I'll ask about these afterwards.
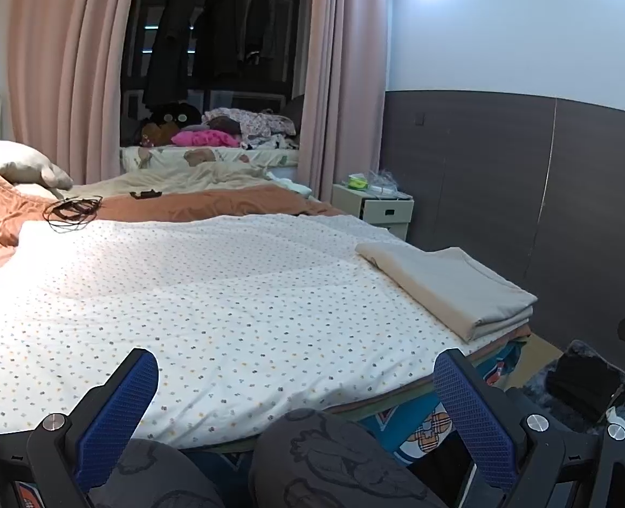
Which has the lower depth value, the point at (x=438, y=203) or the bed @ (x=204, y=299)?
the bed @ (x=204, y=299)

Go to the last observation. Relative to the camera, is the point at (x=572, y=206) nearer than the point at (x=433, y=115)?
yes

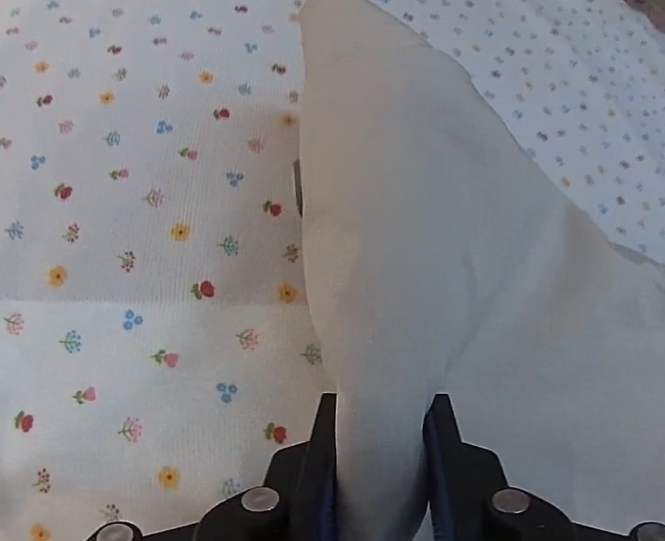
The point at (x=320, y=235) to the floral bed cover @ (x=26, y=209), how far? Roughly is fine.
0.1 m

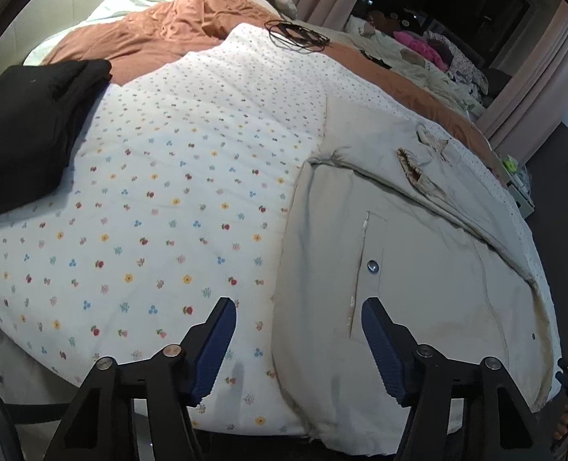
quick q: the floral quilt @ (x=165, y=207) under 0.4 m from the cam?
yes

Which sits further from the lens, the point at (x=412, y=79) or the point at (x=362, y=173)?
the point at (x=412, y=79)

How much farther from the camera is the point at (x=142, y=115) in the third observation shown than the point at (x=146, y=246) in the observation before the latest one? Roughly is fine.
0.1 m

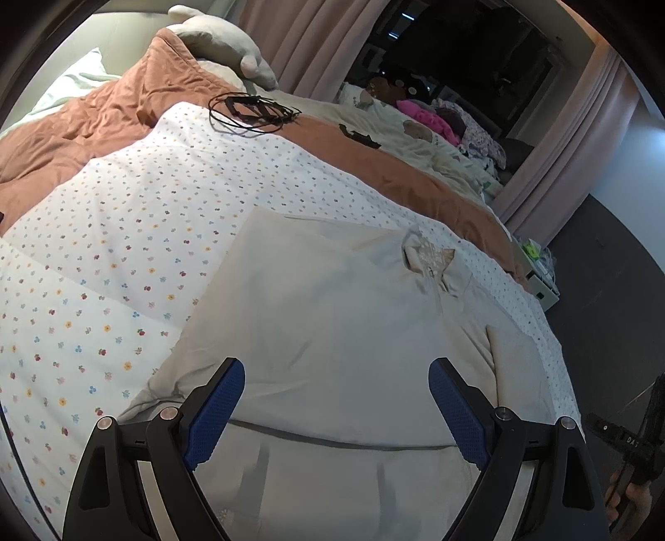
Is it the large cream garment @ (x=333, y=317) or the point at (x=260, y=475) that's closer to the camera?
the point at (x=260, y=475)

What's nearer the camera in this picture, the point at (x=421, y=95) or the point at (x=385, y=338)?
the point at (x=385, y=338)

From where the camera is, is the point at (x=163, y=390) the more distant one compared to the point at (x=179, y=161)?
no

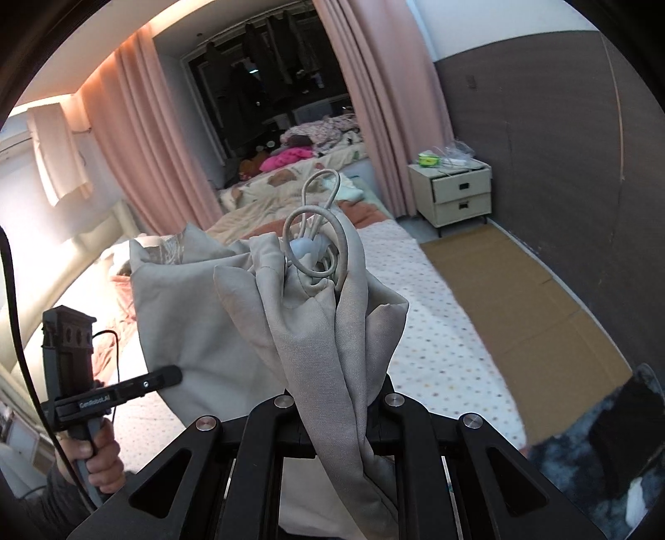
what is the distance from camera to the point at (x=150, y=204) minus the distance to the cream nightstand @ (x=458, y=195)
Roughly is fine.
0.3 m

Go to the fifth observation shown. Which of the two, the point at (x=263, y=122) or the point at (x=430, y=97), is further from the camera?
the point at (x=263, y=122)

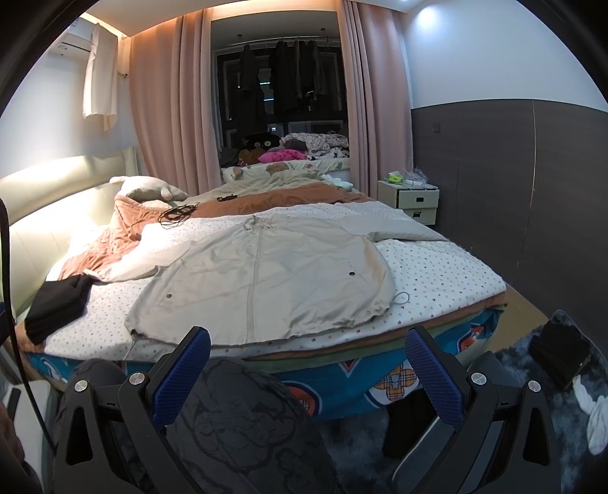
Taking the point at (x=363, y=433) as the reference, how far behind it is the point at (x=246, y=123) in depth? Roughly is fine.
1.4 m

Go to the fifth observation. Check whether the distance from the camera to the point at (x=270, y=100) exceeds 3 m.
no

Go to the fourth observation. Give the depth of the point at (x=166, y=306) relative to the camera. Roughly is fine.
0.2 m

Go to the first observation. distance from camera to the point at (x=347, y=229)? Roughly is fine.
1.2 m

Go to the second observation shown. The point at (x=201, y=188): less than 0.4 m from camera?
yes

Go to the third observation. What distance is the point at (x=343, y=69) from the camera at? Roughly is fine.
0.6 m

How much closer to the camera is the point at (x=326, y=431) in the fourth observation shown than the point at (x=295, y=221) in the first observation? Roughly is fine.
1.0 m

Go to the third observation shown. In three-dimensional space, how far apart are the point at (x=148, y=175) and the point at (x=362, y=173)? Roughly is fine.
0.3 m

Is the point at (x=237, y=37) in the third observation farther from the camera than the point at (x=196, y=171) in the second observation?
yes

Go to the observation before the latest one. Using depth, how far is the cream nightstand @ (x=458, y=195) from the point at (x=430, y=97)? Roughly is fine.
0.8 m

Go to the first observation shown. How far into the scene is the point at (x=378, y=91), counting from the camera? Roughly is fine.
2.2 m

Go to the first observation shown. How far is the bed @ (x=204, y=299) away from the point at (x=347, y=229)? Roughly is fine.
0.7 m

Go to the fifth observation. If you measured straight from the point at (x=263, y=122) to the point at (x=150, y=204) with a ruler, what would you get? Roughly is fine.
1.2 m

